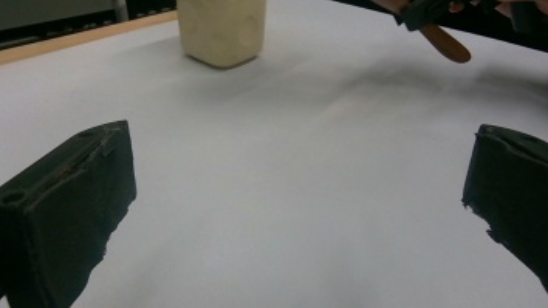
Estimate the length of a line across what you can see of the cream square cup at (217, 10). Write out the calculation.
Actual size ~ 9.7 cm
Endpoints: (178, 10), (265, 10)
Size in pixels = 265 - 178 = 87 px
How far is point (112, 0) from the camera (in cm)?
173.1
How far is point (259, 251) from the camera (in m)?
0.195
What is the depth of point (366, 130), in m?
0.306
